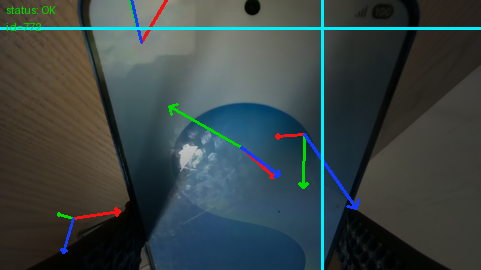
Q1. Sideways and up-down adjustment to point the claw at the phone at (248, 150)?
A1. 0.3 cm right and 3.5 cm up, roughly.

